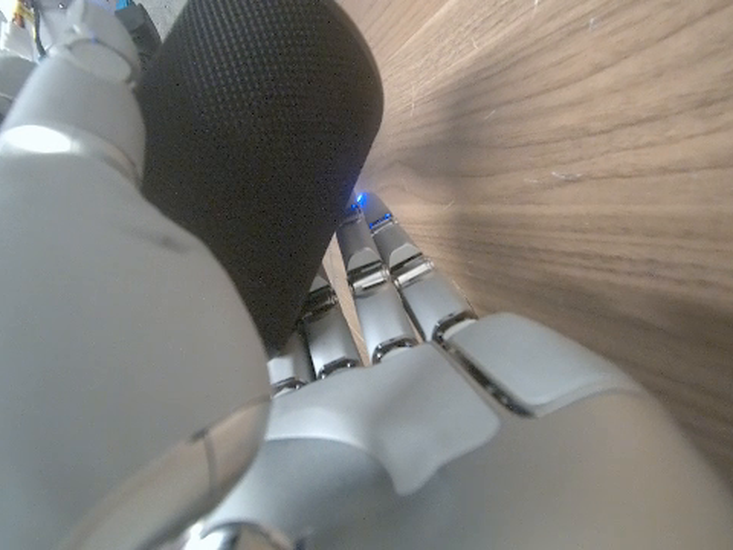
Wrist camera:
| the speaker at x=260, y=145 / the spot at x=568, y=49 distance | 13.0 cm. |
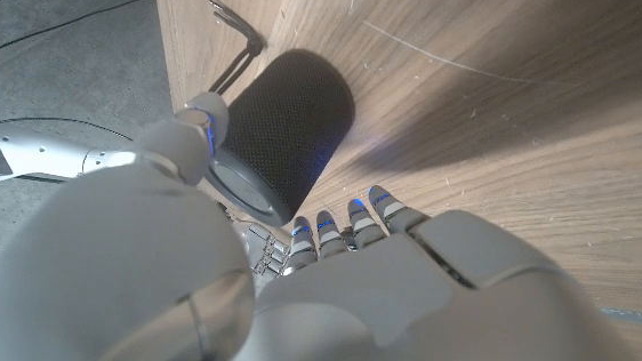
| the speaker at x=285, y=126 / the spot at x=59, y=87 distance | 157.0 cm. |
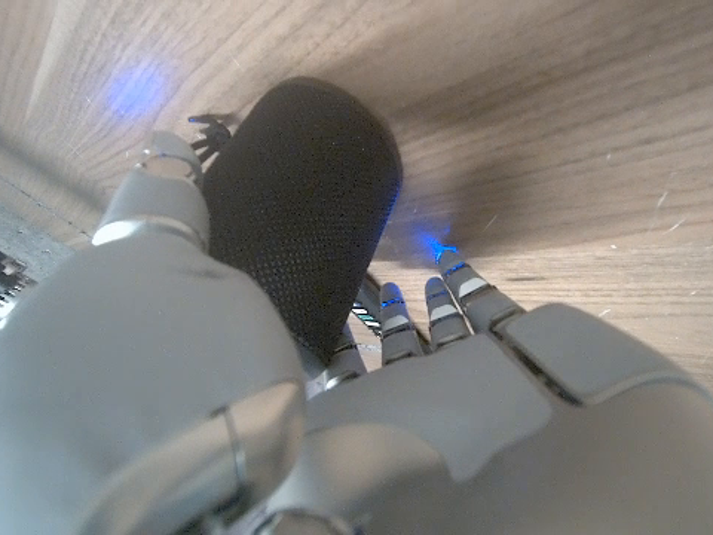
| the spot at x=403, y=149 / the spot at x=413, y=225 distance | 4.9 cm. |
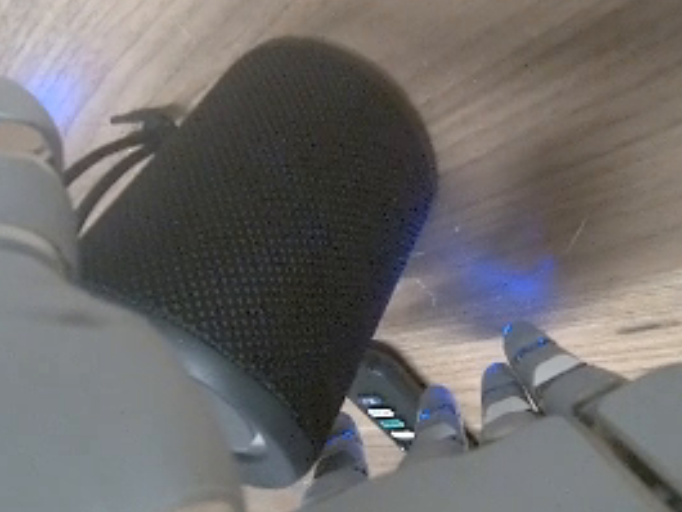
| the speaker at x=258, y=237 / the spot at x=364, y=83 distance | 5.8 cm. |
